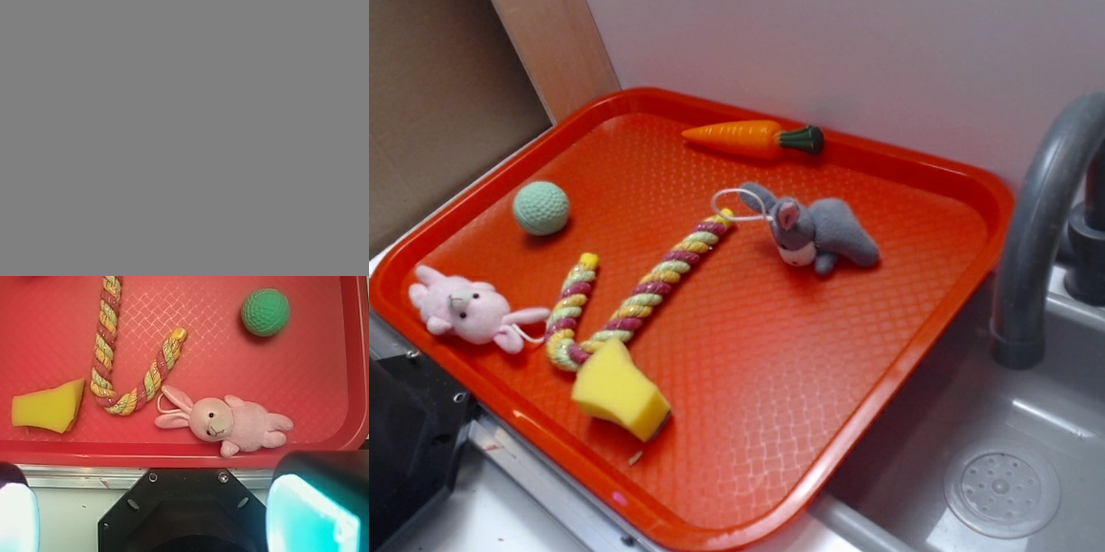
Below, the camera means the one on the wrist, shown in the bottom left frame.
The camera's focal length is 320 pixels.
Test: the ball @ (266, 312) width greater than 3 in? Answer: no
